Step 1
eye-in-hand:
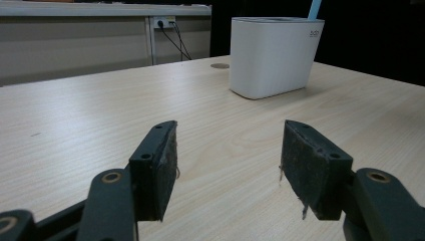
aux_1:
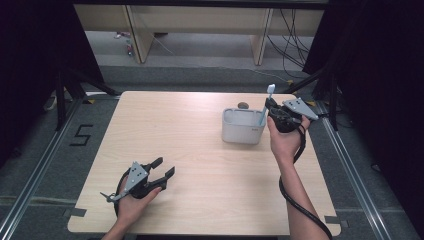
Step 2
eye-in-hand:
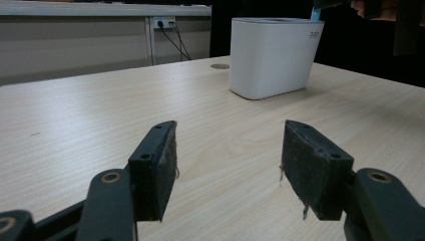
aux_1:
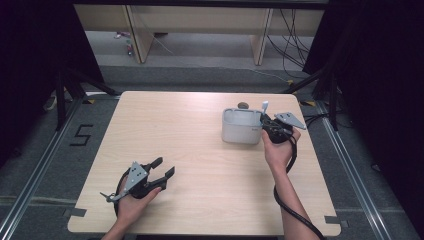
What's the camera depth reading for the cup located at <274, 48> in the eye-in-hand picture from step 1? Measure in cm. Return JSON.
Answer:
{"estimate_cm": 30.3}
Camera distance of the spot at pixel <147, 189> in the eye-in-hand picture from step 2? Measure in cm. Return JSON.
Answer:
{"estimate_cm": 7.0}
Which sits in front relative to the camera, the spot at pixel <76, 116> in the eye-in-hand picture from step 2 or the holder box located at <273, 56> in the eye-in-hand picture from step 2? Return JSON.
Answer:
{"estimate": "spot at pixel <76, 116> in the eye-in-hand picture from step 2"}
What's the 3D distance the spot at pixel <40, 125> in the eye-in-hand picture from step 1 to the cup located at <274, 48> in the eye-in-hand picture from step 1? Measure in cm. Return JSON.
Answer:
{"estimate_cm": 30.6}
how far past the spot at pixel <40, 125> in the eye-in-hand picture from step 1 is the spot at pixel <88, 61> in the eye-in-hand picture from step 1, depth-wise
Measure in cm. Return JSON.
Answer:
{"estimate_cm": 105.2}
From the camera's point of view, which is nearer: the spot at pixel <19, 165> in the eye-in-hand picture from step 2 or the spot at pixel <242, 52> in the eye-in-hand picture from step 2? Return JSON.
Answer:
{"estimate": "spot at pixel <19, 165> in the eye-in-hand picture from step 2"}
